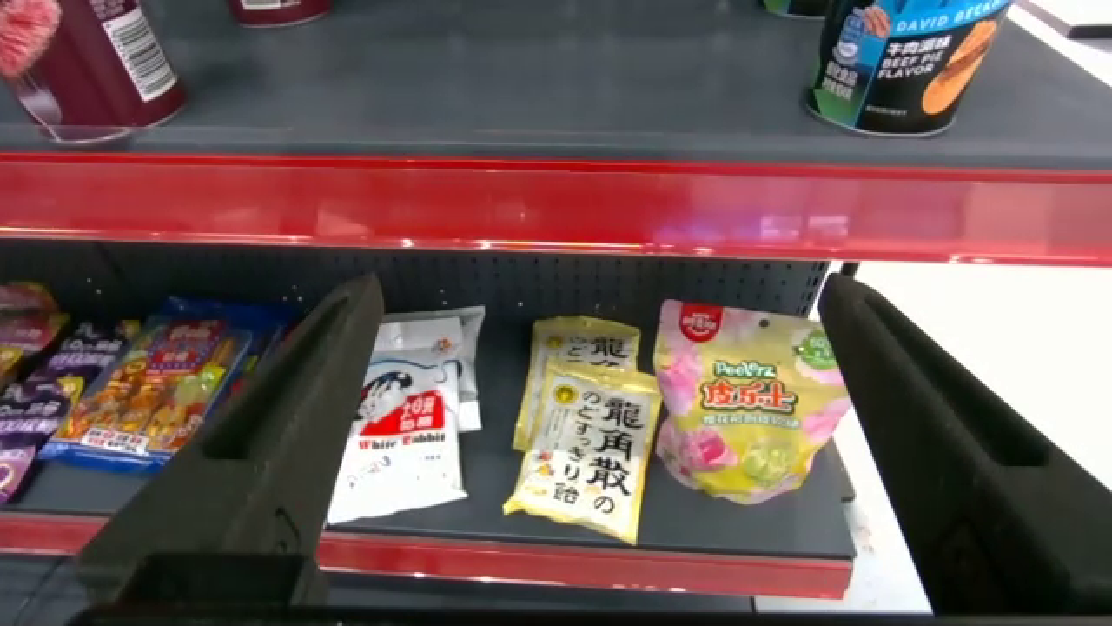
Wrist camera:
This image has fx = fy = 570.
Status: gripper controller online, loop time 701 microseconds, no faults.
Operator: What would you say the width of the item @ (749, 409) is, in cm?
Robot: 15.6
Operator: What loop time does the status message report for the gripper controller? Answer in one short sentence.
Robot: The reported loop time is 701 microseconds.
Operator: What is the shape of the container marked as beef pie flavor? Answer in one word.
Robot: Cylindrical
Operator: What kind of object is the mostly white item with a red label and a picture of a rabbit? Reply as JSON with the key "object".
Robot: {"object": "candy packet"}
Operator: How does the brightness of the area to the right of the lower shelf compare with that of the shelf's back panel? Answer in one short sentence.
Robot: The area to the right is much brighter than the dark back panel.
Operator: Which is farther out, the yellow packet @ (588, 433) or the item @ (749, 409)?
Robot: yellow packet
